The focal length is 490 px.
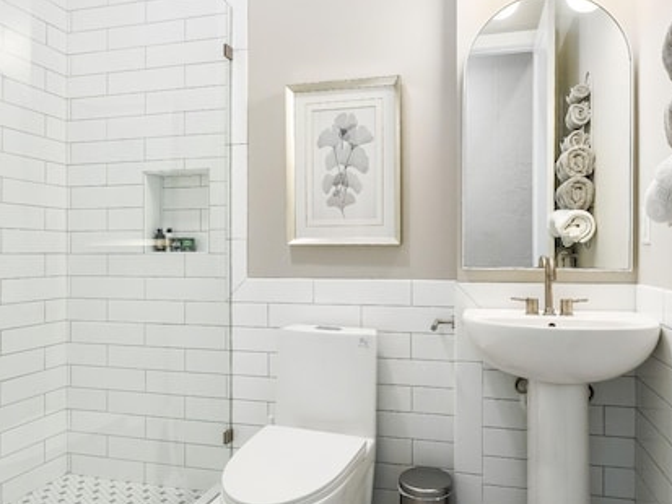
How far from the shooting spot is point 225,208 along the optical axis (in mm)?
2123

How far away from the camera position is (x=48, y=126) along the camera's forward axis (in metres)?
1.83

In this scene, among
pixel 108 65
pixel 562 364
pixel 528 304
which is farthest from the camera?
pixel 108 65

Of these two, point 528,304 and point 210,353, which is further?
point 210,353

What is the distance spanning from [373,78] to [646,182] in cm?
103

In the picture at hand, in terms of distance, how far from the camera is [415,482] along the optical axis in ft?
5.60

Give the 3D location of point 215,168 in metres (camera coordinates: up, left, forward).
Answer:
(0.35, 0.49, 2.08)

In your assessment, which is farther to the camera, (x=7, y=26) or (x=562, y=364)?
(x=7, y=26)

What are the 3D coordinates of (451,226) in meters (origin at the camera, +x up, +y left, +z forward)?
(0.10, -0.44, 1.85)

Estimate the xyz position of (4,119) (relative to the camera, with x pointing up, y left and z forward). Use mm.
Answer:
(440, 1093, 1718)

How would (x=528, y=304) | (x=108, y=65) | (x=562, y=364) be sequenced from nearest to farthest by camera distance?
(x=562, y=364), (x=528, y=304), (x=108, y=65)

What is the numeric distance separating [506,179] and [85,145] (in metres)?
1.52

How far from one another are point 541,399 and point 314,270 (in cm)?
97

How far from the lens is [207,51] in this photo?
206cm

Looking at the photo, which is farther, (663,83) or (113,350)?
(113,350)

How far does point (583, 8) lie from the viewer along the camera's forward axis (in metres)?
1.61

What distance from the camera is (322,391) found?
1836 mm

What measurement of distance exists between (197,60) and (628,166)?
1.67 m

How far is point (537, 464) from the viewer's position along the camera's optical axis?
4.75 feet

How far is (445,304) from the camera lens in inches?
73.0

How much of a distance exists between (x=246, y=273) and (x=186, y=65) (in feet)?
2.86

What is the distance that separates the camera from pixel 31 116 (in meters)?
1.80

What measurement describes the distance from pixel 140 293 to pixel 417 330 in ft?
3.44
